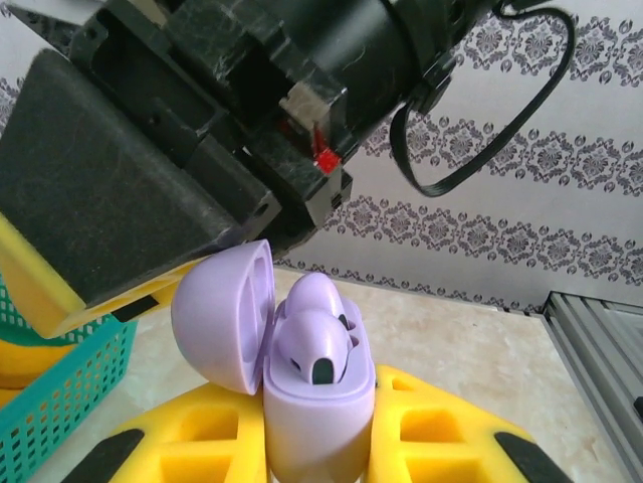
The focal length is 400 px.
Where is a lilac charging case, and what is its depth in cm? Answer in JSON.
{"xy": [304, 347], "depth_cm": 7.1}
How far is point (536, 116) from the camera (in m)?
0.515
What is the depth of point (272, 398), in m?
0.069
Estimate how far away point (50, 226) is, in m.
0.084
